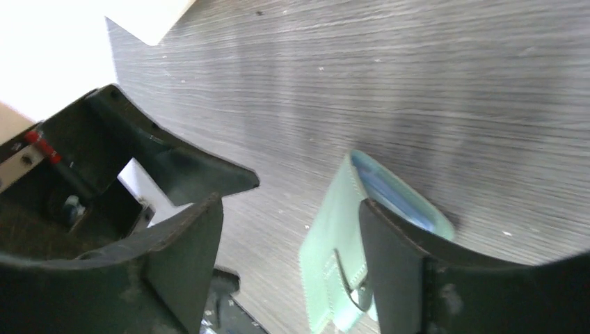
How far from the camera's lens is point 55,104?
56.8 cm

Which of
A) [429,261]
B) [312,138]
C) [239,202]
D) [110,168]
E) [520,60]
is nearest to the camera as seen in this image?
[429,261]

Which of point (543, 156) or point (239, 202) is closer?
point (543, 156)

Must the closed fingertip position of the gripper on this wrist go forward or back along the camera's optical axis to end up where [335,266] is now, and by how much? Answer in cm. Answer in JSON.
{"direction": "forward", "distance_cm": 2.8}

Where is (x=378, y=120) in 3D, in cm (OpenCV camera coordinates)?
(5.1, -2.9, 18.7)

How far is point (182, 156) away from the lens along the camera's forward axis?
0.668 feet

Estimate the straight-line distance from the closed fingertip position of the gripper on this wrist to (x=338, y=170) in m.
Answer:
0.066

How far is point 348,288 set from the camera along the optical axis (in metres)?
0.160

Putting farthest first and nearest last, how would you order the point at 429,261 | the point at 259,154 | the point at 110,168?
the point at 259,154
the point at 110,168
the point at 429,261

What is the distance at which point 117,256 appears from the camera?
0.235ft

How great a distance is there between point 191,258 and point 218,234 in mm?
36

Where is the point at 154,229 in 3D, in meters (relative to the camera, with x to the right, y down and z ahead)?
(-0.046, 0.020, 0.097)

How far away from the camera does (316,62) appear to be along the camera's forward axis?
211 millimetres

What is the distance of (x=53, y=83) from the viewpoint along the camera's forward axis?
55.8 centimetres

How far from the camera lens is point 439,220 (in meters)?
0.171

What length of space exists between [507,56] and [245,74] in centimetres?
20.3

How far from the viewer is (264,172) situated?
29.0 cm

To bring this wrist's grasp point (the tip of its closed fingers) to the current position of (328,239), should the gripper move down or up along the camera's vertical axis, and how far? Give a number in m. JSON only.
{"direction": "down", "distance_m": 0.030}

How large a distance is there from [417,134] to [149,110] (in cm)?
43.9

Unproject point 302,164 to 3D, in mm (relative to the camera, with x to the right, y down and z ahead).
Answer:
(5, -3, 247)

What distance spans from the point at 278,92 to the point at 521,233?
7.33 inches

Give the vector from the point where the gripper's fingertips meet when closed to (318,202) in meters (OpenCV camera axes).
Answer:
(0.021, 0.011, 0.095)

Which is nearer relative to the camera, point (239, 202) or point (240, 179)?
point (240, 179)

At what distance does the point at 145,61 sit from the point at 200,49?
6.95 inches

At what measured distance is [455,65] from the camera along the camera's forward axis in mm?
148

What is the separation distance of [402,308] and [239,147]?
0.810 feet

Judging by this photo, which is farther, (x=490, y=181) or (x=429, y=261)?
(x=490, y=181)
